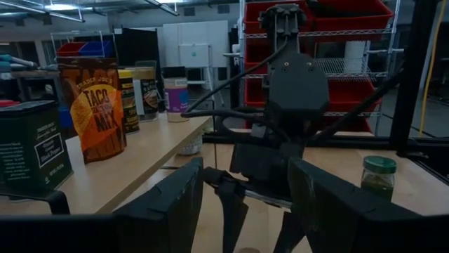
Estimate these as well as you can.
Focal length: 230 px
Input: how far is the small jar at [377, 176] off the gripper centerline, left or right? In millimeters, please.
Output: Right 218 mm
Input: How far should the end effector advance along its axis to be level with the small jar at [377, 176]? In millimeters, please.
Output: Approximately 198 mm
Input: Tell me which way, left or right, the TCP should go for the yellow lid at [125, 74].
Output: Left
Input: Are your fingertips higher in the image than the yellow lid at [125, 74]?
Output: No
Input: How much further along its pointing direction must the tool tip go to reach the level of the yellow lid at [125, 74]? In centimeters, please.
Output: Approximately 28.2 cm
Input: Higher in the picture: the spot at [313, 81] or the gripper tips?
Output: The spot at [313, 81]
